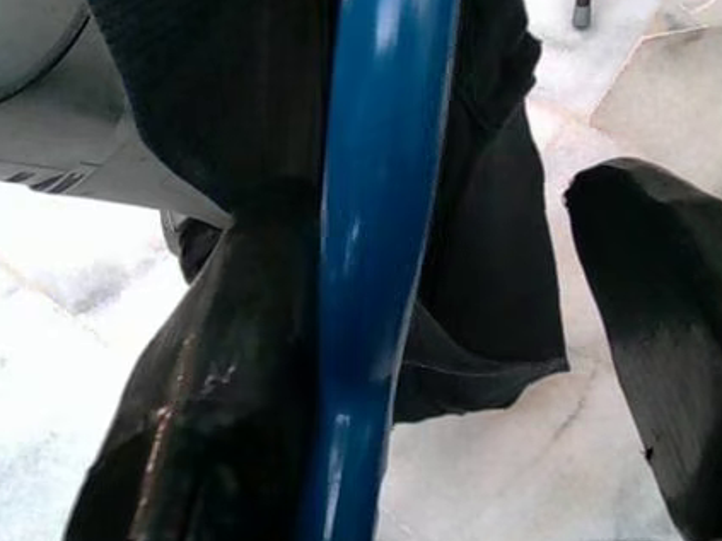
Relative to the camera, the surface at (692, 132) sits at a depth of 0.87 m.
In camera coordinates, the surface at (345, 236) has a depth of 0.07 m.
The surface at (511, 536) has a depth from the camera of 0.74 m.
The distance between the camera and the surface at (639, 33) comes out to 0.94 m.
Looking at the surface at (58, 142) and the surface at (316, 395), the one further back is the surface at (58, 142).
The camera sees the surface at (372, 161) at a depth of 0.07 m.
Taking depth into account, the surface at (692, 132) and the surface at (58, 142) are 0.83 m apart.
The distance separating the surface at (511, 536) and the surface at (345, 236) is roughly 0.75 m.
